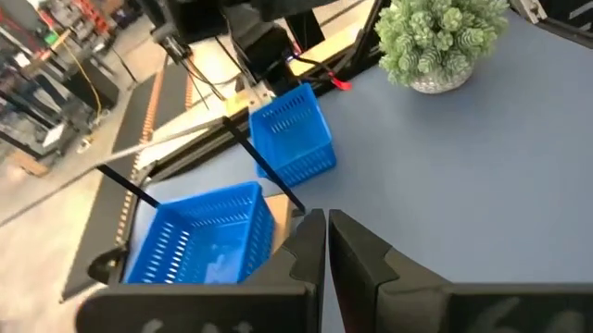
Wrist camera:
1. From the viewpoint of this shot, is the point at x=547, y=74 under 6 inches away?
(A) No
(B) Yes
(A) No
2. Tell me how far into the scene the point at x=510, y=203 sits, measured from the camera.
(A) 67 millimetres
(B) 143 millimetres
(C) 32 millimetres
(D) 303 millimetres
(D) 303 millimetres
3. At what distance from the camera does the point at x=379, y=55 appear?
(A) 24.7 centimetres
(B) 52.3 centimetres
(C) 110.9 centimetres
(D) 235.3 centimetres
(B) 52.3 centimetres
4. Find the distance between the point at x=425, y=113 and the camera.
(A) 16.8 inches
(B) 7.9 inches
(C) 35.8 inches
(A) 16.8 inches
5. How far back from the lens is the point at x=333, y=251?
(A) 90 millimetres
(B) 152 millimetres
(A) 90 millimetres
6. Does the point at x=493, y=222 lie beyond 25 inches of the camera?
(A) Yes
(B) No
(B) No
